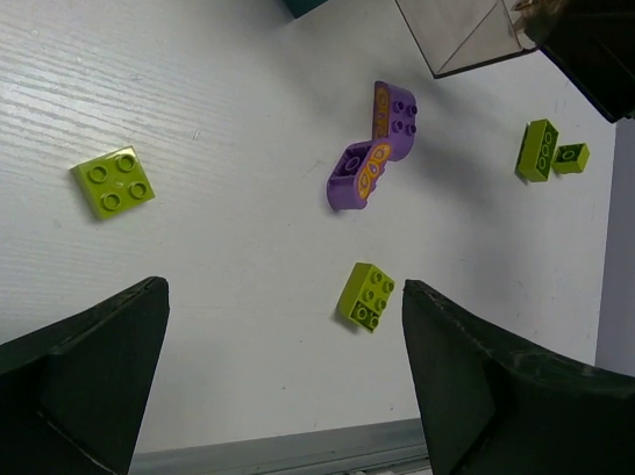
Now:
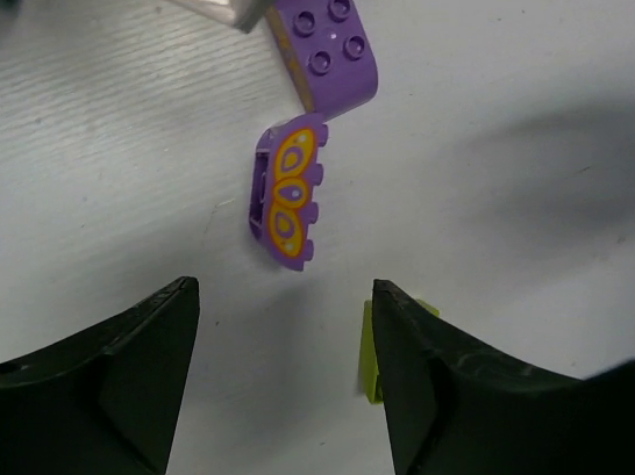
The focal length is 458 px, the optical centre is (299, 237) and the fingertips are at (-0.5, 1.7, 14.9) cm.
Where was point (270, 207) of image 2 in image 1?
[362, 169]
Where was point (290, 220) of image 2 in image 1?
[367, 180]
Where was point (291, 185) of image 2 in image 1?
[374, 165]
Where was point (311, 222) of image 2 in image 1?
[373, 188]
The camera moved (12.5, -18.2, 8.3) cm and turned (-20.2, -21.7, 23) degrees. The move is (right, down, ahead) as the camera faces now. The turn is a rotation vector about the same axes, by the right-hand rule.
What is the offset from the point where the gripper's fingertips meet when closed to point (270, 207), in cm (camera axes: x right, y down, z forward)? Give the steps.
In image 1: (362, 169)
Lens distortion: small
With the camera's turn undone = (362, 169) rotated by (20.2, 21.7, -23) degrees = (498, -101)
Parallax in y = -101 − 207 = -308 px
Pixels from centre = -101 − 237 = -338 px
Depth = (focal length × move down − pixels from centre × move ahead) / parallax = (458 × (-18.2) − (-338) × 8.3) / (-308) = (-8335.6 − (-2805.4)) / (-308) = -5530.2 / (-308) = 18.0 cm
Right of the camera = (x − centre x) × depth / focal length = (270 − 299) × 18.0 / 458 = -1.1 cm
Down from the camera = (y − centre y) × depth / focal length = (207 − 237) × 18.0 / 458 = -1.2 cm
Offset = (right, down, depth) − fingertips = (-1.1, -1.2, 18.0) − (-0.5, 1.7, 14.9) = (-0.6, -2.9, 3.1) cm
Between the fingers? no
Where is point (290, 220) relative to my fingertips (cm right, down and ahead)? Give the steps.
In image 1: (367, 180)
Lens distortion: small
With the camera's turn undone = (367, 180) rotated by (20.2, 21.7, -23) degrees = (509, -90)
Parallax in y = -90 − 220 = -310 px
Pixels from centre = -90 − 237 = -327 px
Depth = (focal length × move down − pixels from centre × move ahead) / parallax = (458 × (-18.2) − (-327) × 8.3) / (-310) = (-8335.6 − (-2714.1)) / (-310) = -5621.5 / (-310) = 18.1 cm
Right of the camera = (x − centre x) × depth / focal length = (290 − 299) × 18.1 / 458 = -0.4 cm
Down from the camera = (y − centre y) × depth / focal length = (220 − 237) × 18.1 / 458 = -0.7 cm
Offset = (right, down, depth) − fingertips = (-0.4, -0.7, 18.1) − (-0.5, 1.7, 14.9) = (0.1, -2.4, 3.2) cm
Between the fingers? no
